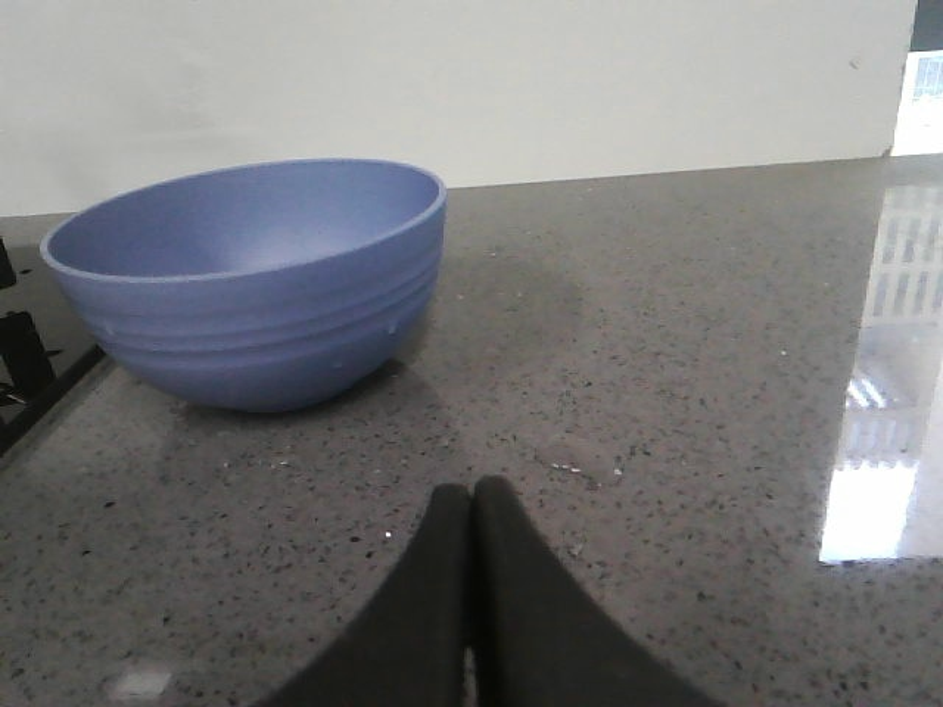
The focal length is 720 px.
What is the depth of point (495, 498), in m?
0.105
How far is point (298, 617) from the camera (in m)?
0.193
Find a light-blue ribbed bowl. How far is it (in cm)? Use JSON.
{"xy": [258, 282], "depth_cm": 21.8}
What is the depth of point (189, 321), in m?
0.224
